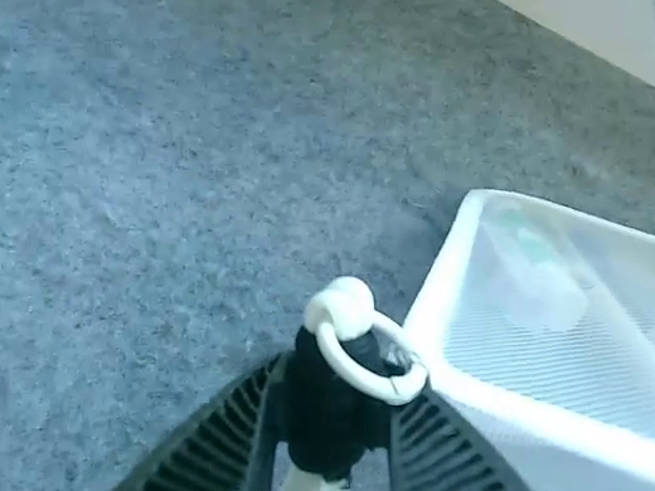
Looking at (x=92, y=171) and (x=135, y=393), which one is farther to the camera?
(x=92, y=171)

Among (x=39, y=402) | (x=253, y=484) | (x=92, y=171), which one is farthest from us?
(x=92, y=171)

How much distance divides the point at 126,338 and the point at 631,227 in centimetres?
27.2

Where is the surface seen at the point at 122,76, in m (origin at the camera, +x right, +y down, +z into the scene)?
(-0.120, -0.100, 0.348)

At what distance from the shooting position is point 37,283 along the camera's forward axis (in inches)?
10.07

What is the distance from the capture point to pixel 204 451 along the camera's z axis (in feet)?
0.306

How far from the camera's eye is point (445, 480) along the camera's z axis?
0.087 m

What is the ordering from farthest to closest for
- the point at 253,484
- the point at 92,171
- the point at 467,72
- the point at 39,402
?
the point at 467,72 → the point at 92,171 → the point at 39,402 → the point at 253,484

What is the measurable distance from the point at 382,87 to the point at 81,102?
0.583 ft

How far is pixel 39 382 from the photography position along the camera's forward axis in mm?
228

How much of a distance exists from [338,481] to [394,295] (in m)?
0.148

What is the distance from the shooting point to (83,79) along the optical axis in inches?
13.48

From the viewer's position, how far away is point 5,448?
21.1 centimetres

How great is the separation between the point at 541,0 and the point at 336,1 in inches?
6.04

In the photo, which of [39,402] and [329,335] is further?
[39,402]

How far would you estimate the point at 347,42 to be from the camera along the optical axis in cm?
39.6

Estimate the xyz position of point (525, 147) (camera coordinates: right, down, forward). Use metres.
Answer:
(0.123, -0.061, 0.348)

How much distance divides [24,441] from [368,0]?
0.362 metres

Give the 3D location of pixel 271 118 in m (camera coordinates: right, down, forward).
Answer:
(-0.033, -0.074, 0.339)

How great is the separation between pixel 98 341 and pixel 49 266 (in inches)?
1.84

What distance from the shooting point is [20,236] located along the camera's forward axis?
27.0 cm

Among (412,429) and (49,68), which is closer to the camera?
(412,429)

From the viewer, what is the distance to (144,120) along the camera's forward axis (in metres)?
0.327
